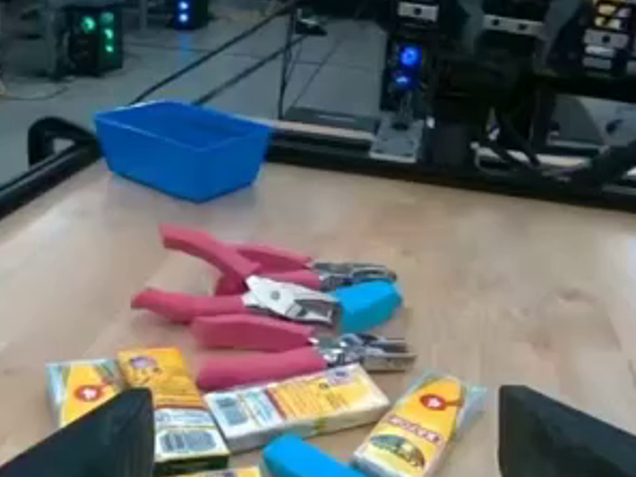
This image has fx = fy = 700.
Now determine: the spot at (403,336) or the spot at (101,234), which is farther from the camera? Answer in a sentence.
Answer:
Comparing how far the spot at (403,336) and the spot at (101,234) are from the camera, the farther is the spot at (101,234).
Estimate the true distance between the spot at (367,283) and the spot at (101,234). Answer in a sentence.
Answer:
The real-world distance between the spot at (367,283) and the spot at (101,234) is approximately 22.3 cm.
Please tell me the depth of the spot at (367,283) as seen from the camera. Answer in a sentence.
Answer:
The camera sees the spot at (367,283) at a depth of 47.8 cm.
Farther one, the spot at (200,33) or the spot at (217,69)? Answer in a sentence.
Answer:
From the camera's viewpoint, the farther of the spot at (200,33) and the spot at (217,69) is the spot at (200,33).
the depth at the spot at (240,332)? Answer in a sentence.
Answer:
Measured from the camera, the spot at (240,332) is 41.3 cm away.
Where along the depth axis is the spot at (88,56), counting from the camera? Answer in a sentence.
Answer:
The spot at (88,56) sits 458.3 cm from the camera.
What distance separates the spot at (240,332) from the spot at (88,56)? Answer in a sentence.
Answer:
The spot at (88,56) lies at a distance from the spot at (240,332) of about 460.3 cm.
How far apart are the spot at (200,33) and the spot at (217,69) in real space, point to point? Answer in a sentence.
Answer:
The distance from the spot at (200,33) to the spot at (217,69) is 95.4 cm.
